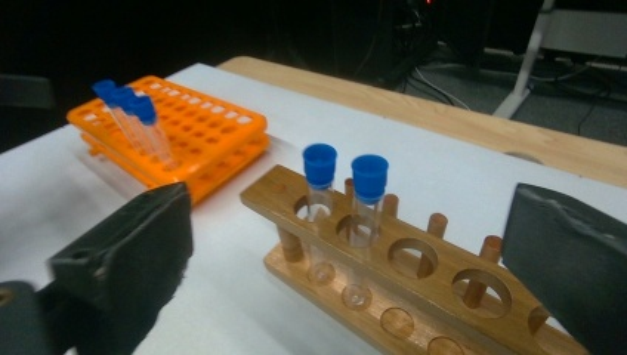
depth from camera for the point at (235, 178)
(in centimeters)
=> 34.2 centimetres
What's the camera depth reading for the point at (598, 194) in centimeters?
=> 27.1 centimetres
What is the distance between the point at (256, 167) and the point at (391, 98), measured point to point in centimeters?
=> 23.6 centimetres
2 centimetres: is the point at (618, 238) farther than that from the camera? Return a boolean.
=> True
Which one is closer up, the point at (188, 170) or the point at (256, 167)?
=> The point at (188, 170)
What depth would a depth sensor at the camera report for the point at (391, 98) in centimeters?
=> 46.9 centimetres
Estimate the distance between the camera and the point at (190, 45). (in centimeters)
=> 128.0 centimetres
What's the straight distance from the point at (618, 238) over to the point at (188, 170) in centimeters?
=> 27.9 centimetres
